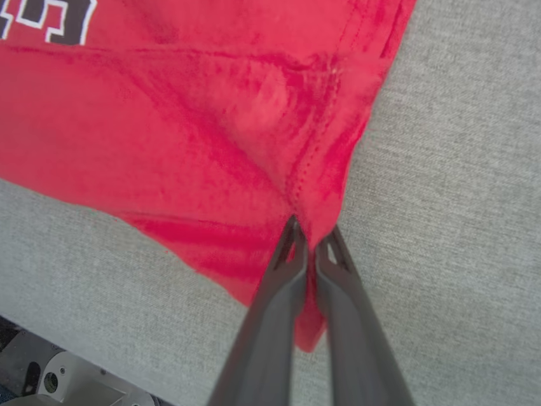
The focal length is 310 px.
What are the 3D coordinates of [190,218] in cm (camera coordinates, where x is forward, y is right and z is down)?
(14.9, -3.7, 0.7)

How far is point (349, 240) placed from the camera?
0.443 ft

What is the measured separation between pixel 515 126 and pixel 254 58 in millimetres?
111

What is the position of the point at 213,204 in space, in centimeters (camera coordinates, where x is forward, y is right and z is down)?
(14.5, -2.5, 0.1)

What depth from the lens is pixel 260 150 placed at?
0.125 metres

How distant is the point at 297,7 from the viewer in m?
0.128

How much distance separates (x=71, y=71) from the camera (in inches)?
6.23

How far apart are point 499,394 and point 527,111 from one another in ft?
0.391

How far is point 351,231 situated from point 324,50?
77 mm

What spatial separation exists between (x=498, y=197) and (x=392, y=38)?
78mm

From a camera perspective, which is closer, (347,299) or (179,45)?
(347,299)

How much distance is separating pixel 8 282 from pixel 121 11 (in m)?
0.170

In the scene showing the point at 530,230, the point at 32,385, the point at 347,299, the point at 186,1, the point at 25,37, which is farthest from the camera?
the point at 32,385

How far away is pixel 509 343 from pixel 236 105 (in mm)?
151

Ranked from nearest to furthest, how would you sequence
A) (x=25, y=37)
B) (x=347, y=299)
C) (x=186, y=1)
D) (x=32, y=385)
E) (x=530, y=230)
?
(x=347, y=299) → (x=530, y=230) → (x=186, y=1) → (x=25, y=37) → (x=32, y=385)

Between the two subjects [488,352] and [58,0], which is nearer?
[488,352]

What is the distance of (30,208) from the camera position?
0.185 m

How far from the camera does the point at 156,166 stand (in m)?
0.152

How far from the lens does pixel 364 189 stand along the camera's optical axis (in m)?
0.132

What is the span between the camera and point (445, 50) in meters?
0.121

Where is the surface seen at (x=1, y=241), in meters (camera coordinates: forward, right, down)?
(0.195, -0.159, 0.023)

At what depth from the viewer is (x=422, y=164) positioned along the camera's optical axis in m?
0.125
